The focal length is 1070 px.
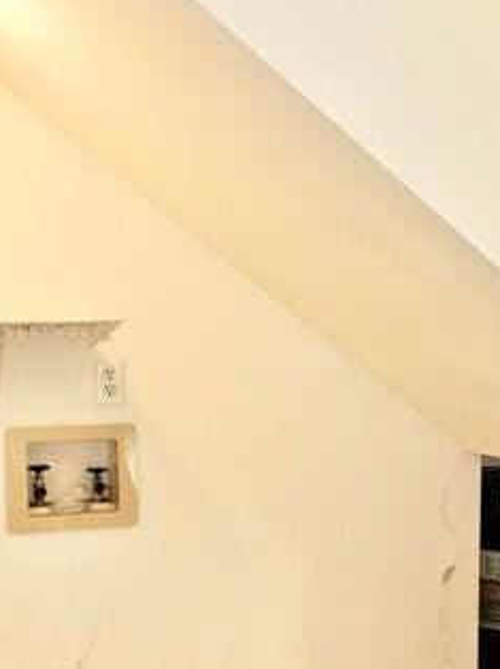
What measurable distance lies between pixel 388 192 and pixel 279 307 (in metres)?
0.89

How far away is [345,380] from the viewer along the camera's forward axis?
2538mm

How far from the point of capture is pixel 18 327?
2073 millimetres

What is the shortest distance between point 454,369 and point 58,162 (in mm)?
939

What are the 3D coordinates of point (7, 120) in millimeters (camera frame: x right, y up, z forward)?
(-505, 443, 2274)

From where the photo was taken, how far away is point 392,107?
5.01 feet

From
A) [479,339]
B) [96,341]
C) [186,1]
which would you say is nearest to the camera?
[186,1]

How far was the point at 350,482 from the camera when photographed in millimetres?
2553

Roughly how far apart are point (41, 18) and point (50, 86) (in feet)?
0.92

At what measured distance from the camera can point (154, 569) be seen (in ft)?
7.83

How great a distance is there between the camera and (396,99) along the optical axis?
1.53m

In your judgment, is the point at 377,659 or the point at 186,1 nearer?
the point at 186,1

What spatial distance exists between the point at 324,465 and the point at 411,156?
3.74ft

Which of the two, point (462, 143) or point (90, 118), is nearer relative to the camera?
point (462, 143)

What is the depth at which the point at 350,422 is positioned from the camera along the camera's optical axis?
2.55 meters

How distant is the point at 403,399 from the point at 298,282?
50cm

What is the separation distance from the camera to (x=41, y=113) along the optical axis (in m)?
2.28

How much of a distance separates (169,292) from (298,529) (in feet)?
2.09

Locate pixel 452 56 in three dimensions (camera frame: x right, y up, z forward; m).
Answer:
(0.29, 0.39, 1.55)

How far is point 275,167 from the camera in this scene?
5.83 feet

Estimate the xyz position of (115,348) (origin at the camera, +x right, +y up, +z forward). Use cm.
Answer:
(-29, -3, 236)

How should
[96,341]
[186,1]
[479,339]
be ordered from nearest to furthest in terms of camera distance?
[186,1], [479,339], [96,341]

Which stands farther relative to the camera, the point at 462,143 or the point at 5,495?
the point at 5,495
